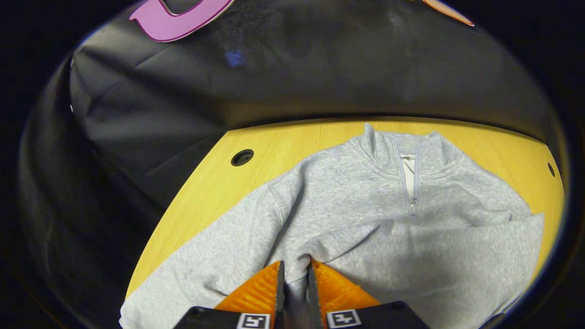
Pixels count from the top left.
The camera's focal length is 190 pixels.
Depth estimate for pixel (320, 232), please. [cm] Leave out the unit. 19.9
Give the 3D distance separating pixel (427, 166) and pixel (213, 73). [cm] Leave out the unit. 43.4
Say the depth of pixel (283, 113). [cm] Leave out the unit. 41.2
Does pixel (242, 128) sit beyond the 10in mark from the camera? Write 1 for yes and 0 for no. 1
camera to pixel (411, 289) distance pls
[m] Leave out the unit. 0.109
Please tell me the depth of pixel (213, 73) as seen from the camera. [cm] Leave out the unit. 32.0
